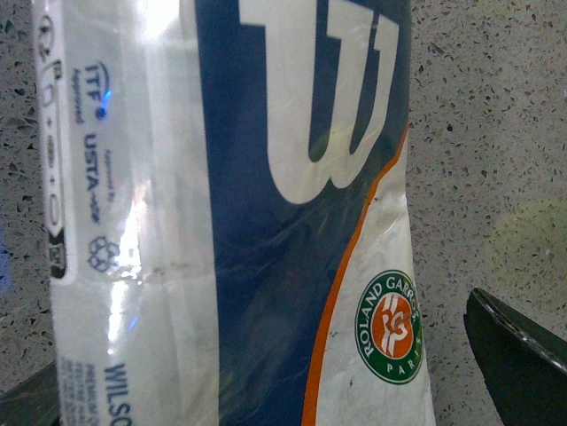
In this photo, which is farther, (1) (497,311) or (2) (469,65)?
(2) (469,65)

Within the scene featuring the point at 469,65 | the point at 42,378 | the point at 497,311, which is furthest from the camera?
the point at 469,65

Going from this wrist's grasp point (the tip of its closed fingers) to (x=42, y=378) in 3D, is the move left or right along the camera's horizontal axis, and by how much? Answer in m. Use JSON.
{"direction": "left", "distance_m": 0.052}

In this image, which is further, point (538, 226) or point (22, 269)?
point (538, 226)

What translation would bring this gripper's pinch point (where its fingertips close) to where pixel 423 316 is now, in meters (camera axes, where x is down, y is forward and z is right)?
(0.020, 0.050, 0.052)

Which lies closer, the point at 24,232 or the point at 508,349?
the point at 508,349

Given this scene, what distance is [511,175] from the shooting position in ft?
0.531

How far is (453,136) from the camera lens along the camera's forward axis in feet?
0.494

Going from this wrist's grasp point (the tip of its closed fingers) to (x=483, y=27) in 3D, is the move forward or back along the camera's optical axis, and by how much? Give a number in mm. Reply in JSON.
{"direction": "forward", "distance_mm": 51}

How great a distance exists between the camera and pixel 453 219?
0.503ft

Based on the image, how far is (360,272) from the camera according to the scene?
0.089 meters

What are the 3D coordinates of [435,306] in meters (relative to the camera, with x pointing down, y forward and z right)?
(0.039, 0.153, 0.066)

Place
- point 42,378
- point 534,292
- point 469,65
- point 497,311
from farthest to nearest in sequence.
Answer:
point 534,292 → point 469,65 → point 497,311 → point 42,378

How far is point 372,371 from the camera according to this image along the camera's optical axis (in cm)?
8.8

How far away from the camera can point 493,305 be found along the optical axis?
0.089m

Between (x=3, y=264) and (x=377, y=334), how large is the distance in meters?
0.109

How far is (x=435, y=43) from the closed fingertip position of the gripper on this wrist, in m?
0.118

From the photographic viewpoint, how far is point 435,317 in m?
0.153

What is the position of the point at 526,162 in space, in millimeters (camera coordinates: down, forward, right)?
(-26, 164, 114)

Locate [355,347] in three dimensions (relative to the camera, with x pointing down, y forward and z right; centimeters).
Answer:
(3.2, 8.7, 1.8)

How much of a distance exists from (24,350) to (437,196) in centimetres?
15.9

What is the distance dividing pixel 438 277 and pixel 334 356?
0.089 meters

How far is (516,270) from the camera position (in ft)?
0.548

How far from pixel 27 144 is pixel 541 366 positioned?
143mm

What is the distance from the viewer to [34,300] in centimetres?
10.6

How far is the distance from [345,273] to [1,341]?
0.340ft

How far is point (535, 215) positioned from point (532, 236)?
0.010m
